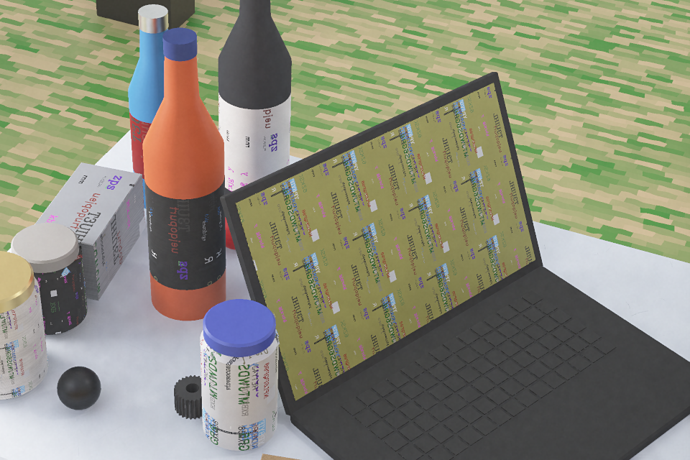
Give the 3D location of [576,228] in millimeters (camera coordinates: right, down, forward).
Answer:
(509, -4, 2959)

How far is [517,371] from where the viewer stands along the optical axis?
128.8 centimetres

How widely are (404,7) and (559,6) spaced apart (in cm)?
44.0

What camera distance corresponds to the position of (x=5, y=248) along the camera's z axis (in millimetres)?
2815

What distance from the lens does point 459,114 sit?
4.370ft

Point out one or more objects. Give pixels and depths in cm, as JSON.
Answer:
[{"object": "gear", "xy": [188, 397], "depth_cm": 122.5}]

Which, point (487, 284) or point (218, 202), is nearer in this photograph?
point (218, 202)

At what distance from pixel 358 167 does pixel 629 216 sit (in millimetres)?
1852

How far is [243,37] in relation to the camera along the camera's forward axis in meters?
1.352

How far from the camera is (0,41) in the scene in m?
3.494

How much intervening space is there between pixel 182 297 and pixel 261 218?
174 mm

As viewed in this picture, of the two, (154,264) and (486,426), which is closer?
(486,426)

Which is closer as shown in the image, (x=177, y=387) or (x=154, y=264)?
(x=177, y=387)

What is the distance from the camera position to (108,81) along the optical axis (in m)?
3.359

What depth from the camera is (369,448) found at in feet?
3.938

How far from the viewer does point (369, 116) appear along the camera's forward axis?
3.283 meters

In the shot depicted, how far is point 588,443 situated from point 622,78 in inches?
94.13

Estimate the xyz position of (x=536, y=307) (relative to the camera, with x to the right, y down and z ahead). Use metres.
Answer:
(0.194, 0.079, 1.365)
